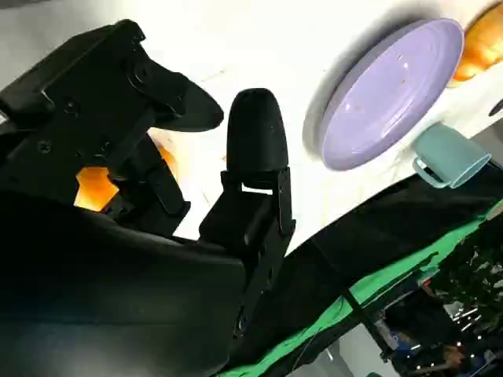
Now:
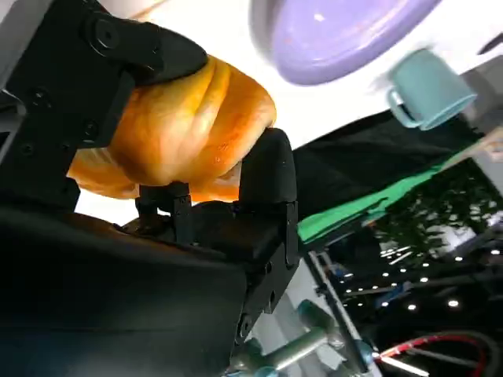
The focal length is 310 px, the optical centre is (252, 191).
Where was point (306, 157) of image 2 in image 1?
[349, 223]
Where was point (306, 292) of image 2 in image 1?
[371, 365]
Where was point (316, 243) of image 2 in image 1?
[372, 307]
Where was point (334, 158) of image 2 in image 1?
[375, 220]
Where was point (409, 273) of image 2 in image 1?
[486, 340]
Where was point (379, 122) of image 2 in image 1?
[411, 182]
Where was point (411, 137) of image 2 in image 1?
[448, 192]
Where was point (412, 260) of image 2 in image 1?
[485, 323]
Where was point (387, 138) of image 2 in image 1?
[424, 195]
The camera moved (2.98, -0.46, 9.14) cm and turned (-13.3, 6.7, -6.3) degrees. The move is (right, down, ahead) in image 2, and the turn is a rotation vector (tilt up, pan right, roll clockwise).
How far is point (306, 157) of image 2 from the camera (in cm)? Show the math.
In image 1: (349, 223)
Lens distortion: small
With the camera's turn undone = (349, 223) rotated by (13.3, -6.7, 6.3) degrees = (310, 159)
Disparity in x = 310 − 306 = 4 px, too small to triangulate
Depth by eye ≈ 95.4 cm
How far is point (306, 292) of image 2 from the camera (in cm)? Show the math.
In image 1: (371, 365)
Lens distortion: small
With the camera's turn undone = (371, 365) rotated by (13.3, -6.7, 6.3) degrees = (308, 284)
Disparity in y = 284 − 292 = -8 px, too small to triangulate
Depth by eye ≈ 167.3 cm
